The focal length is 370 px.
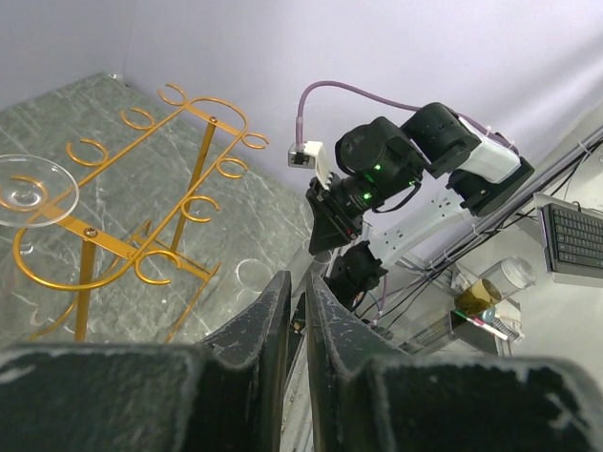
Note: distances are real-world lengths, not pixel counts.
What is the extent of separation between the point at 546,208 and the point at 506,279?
0.707ft

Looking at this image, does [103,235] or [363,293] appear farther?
[363,293]

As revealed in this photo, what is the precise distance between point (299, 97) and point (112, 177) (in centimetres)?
46.2

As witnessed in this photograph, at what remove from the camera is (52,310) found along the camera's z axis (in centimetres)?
54.5

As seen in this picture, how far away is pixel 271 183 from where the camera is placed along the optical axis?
3.252 ft

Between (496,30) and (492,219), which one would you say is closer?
(496,30)

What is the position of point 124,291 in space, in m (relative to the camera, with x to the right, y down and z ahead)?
(-0.294, 0.109, 0.616)

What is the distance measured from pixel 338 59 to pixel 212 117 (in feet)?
1.593

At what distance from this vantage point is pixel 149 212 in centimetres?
74.3

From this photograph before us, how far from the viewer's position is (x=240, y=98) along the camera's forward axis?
953 mm

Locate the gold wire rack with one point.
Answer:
(203, 165)

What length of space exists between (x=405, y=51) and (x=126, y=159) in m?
0.643

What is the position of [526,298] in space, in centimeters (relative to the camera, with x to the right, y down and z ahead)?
(69.3, 22.5, 114.2)

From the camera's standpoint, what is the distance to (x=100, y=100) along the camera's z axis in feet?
2.901

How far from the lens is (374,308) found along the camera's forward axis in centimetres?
95.2

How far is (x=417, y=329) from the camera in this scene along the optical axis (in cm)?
98.7

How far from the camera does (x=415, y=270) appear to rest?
1.070m
